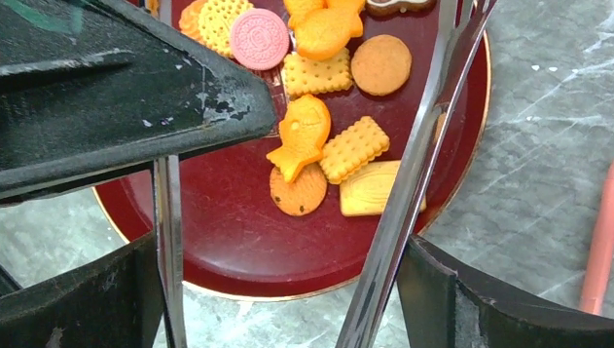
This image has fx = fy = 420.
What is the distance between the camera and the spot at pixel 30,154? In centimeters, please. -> 9.0
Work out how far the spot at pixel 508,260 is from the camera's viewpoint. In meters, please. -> 0.270
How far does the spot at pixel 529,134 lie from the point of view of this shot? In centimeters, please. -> 28.1
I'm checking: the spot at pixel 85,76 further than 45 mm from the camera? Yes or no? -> Yes
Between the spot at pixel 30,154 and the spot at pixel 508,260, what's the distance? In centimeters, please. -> 26.8
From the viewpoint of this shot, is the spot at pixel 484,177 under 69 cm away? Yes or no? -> Yes
